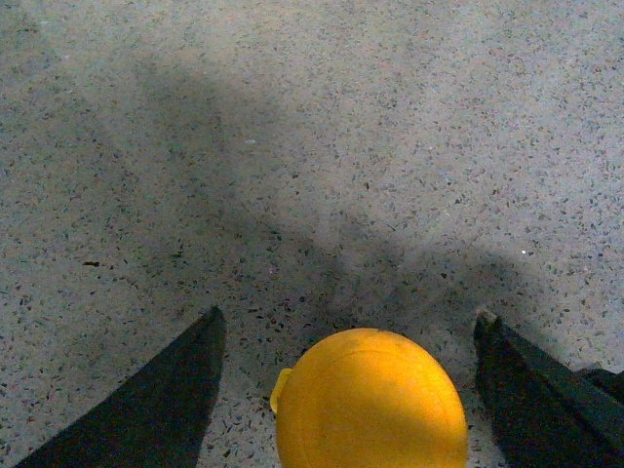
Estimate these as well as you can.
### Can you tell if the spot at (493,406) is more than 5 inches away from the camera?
no

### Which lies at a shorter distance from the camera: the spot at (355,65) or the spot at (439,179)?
the spot at (439,179)

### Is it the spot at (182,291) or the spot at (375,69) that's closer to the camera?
the spot at (182,291)

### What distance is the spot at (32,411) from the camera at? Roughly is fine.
5 inches

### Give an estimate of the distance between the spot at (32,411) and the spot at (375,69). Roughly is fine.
9 inches

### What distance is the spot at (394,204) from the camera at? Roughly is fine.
7 inches

